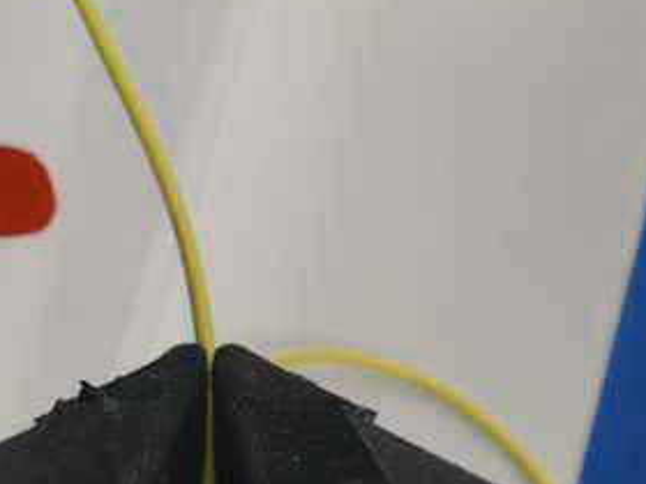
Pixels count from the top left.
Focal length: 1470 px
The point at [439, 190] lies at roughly 11 in from the camera.
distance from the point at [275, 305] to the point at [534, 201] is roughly 2 in
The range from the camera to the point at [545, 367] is 11 in.
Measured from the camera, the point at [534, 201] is 11 in away.
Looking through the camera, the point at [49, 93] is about 10 in away.
